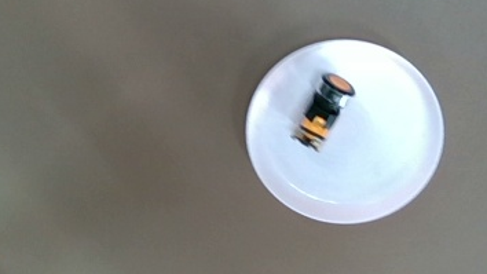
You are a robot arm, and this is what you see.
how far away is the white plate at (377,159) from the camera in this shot 52.7 cm
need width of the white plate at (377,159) 18.7 cm
